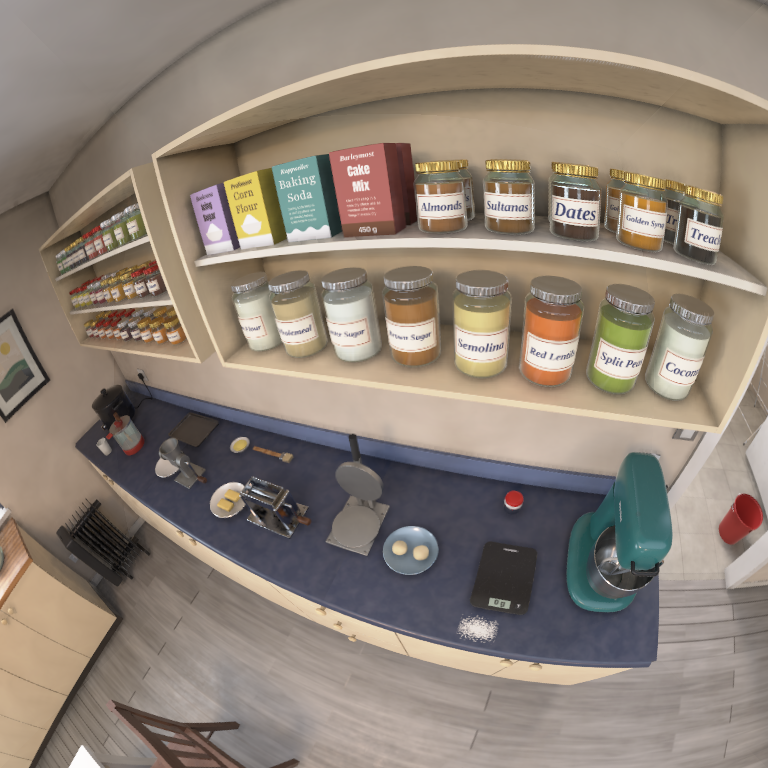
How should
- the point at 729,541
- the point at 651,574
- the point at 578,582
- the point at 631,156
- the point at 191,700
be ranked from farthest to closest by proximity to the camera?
the point at 729,541
the point at 191,700
the point at 578,582
the point at 651,574
the point at 631,156

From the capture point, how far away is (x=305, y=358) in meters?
0.813

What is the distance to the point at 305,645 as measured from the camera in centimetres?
143.9

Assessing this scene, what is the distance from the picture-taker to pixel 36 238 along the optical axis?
3.796 feet

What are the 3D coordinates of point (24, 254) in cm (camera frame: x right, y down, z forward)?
(-210.0, -75.6, 110.9)

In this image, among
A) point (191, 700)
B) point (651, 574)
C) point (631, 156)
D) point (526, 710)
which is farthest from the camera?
point (191, 700)

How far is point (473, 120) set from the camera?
20.85 inches

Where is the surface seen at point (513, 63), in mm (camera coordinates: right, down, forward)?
(179, -442, 304)

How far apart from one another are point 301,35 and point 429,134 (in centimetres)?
42.7

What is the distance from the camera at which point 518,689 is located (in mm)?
1105

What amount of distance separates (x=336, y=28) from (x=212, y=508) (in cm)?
155.9

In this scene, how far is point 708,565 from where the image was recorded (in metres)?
1.245

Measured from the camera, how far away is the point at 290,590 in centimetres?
91.4

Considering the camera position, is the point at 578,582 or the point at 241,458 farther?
the point at 241,458

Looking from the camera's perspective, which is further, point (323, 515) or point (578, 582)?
point (323, 515)

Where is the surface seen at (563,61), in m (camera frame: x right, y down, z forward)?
(0.234, -0.420, 0.262)

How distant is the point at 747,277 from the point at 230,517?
1.593 m

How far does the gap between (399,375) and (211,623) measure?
1.977m

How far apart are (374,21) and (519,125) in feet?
1.308

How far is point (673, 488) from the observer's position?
0.864 m

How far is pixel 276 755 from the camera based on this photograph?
0.908 metres

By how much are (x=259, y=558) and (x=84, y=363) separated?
71.99 inches
